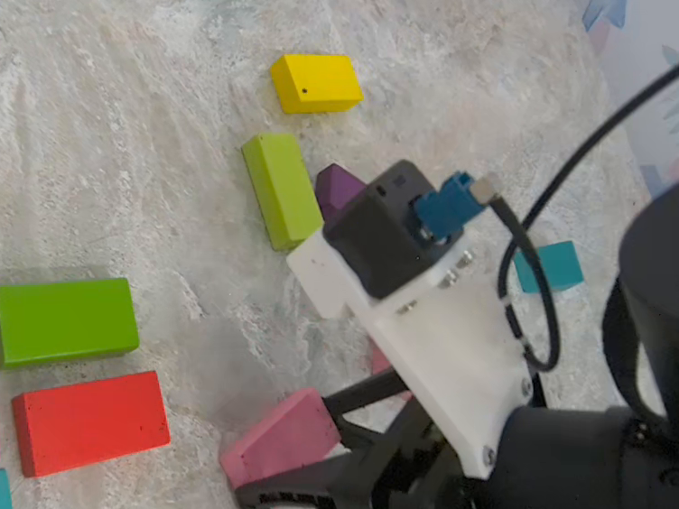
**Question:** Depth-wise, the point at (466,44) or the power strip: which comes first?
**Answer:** No power strip in view.

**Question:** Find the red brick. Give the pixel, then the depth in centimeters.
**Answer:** (89,421), 21.7 cm

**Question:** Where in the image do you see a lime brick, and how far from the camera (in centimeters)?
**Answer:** (277,191), 33.5 cm

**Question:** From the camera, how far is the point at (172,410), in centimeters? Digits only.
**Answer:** 26.3

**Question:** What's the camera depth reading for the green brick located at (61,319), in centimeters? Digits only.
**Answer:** 22.1

